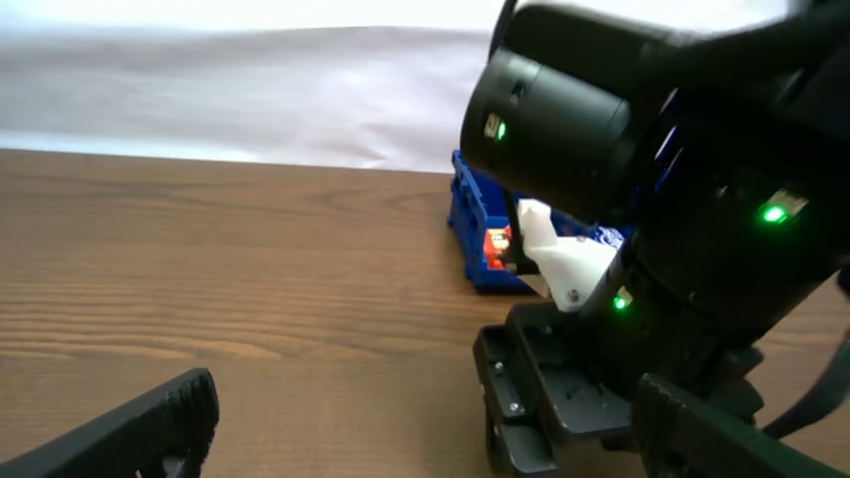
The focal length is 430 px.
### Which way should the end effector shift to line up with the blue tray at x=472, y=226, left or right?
right

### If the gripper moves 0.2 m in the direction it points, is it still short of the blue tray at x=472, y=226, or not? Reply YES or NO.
YES

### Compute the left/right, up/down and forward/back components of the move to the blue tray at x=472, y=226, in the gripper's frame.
0.033 m to the right, 0.093 m down, 0.294 m forward

